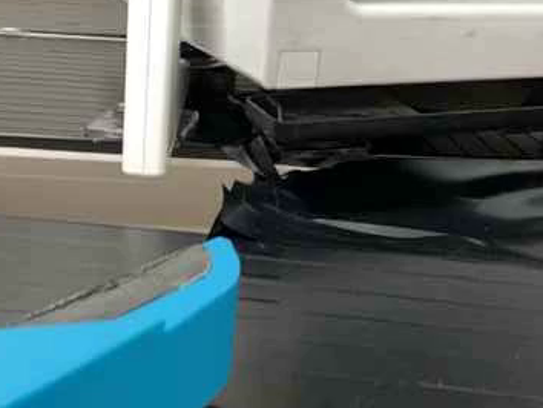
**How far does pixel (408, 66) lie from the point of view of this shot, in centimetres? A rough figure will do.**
About 32 cm from the camera.

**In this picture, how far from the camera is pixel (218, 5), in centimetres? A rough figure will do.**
It's roughly 33 cm from the lens.

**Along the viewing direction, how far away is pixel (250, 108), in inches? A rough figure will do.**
Depth: 13 in.

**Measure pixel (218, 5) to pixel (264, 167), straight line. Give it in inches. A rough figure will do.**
3 in or so.

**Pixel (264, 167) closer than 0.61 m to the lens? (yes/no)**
yes

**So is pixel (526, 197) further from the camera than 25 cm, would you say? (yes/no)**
yes

